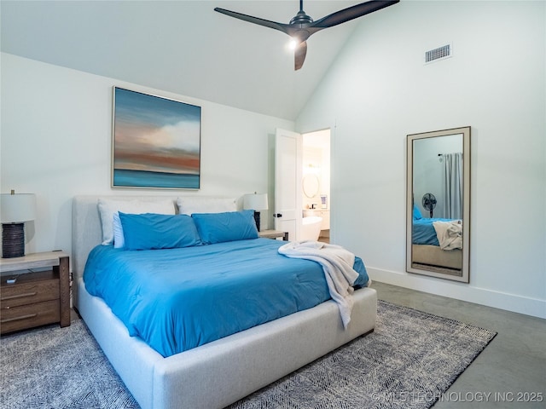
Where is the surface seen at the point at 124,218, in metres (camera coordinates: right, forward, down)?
(-1.38, 2.85, 0.13)

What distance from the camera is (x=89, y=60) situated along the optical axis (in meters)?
3.12

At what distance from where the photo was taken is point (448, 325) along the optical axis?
2.74 metres

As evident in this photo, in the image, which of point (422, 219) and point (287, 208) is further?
point (287, 208)

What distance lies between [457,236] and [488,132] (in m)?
1.17

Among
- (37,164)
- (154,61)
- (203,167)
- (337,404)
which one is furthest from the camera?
(203,167)

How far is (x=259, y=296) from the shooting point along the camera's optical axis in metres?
1.84

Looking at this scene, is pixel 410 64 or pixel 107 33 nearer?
pixel 107 33

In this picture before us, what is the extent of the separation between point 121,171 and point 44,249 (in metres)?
1.07

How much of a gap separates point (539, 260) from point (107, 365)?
3832 mm

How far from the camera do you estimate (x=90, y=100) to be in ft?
10.6

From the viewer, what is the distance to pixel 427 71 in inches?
146

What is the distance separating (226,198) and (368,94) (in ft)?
8.10

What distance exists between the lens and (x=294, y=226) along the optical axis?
5.10 metres

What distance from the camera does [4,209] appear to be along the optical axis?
100 inches

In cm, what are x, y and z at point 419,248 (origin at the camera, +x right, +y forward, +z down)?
(184, 383, 55)

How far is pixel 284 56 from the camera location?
4.20 m

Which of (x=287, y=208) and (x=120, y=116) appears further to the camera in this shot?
(x=287, y=208)

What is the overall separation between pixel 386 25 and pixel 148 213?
3845mm

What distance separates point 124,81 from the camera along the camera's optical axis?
345cm

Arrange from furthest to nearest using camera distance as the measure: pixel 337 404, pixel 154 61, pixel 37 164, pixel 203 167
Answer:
pixel 203 167
pixel 154 61
pixel 37 164
pixel 337 404

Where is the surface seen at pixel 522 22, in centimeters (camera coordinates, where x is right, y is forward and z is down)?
(246, 301, -179)

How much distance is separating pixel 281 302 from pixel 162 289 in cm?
74
